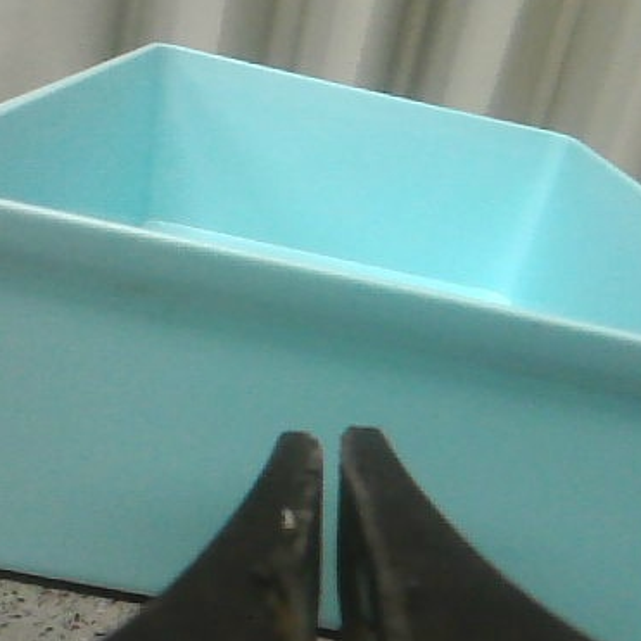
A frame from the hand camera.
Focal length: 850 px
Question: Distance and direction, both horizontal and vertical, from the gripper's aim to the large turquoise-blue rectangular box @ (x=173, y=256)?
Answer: left 3.2 centimeters / up 1.4 centimeters

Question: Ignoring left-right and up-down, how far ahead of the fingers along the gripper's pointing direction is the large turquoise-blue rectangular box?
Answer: about 7.7 centimeters

